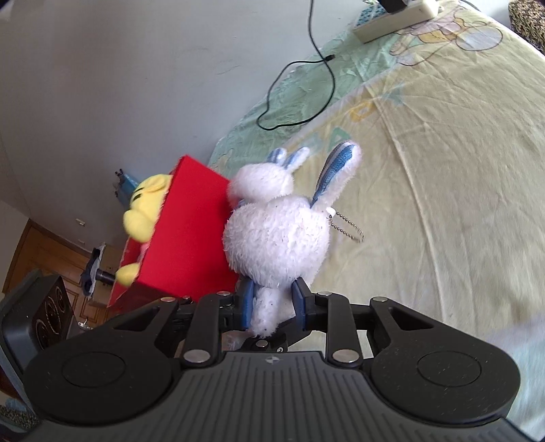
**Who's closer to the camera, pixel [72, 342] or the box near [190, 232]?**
pixel [72, 342]

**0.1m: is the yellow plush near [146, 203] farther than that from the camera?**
yes

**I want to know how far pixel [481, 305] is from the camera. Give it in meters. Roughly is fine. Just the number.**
0.10

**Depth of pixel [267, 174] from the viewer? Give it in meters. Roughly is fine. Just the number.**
0.27

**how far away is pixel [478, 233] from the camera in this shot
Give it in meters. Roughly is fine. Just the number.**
0.12

